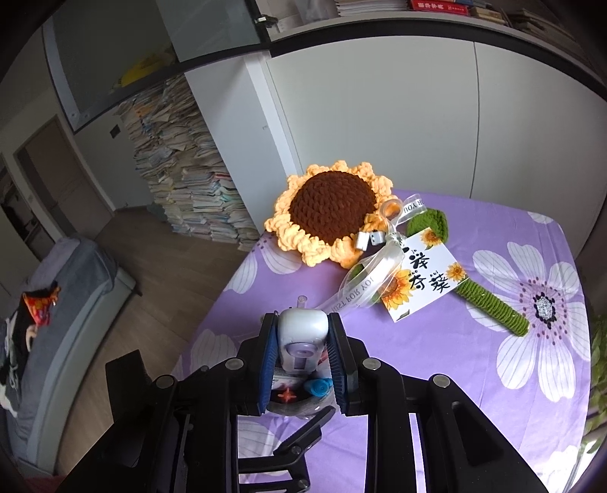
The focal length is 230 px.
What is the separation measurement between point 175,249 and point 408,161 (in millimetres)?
1473

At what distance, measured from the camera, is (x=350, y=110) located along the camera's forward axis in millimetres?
490

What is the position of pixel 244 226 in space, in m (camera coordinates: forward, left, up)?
(1.072, 0.267, 0.156)

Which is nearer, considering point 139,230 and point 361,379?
point 361,379

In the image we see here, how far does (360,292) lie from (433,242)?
0.116 metres

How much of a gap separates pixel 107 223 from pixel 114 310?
2486 millimetres

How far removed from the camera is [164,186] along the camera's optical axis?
1171mm

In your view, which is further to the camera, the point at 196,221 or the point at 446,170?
the point at 196,221

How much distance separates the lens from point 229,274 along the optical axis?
1.128 m

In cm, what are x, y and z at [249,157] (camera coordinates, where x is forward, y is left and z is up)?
(66.2, 15.9, 31.2)

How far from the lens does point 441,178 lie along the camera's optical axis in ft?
1.697

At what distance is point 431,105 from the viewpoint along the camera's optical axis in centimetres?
38.7

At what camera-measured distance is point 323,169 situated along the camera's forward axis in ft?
1.273

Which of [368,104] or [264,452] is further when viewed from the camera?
[368,104]

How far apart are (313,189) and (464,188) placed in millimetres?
470

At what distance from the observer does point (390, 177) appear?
59.1cm

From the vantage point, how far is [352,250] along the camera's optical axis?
0.299 metres
